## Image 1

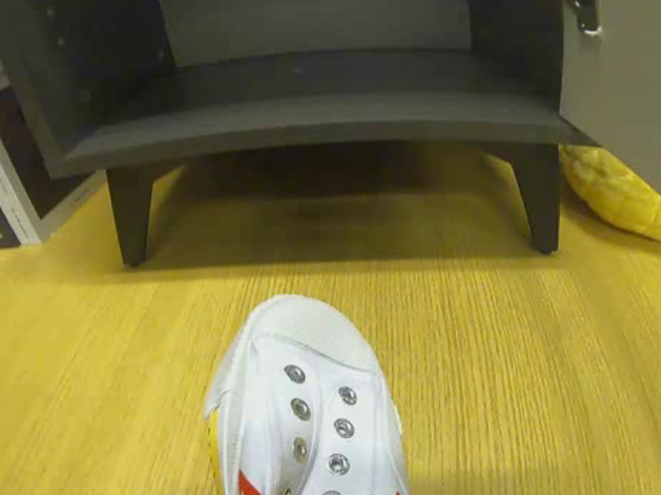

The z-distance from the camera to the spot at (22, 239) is 408 mm.
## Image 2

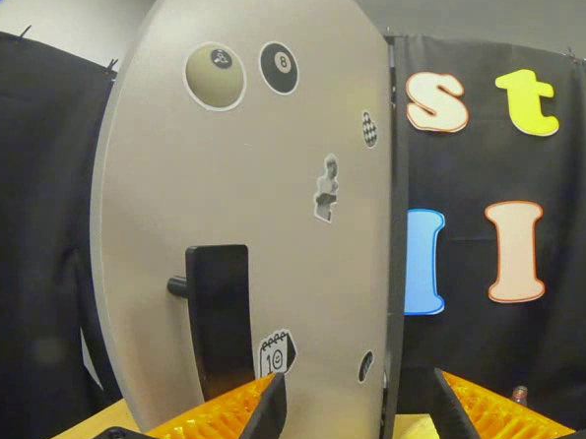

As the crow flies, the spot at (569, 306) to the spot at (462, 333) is 328 mm.
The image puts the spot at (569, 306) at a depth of 602 mm.
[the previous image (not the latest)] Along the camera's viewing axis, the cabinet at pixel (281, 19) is 459 mm out.
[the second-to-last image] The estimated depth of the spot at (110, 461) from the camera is 209 mm.
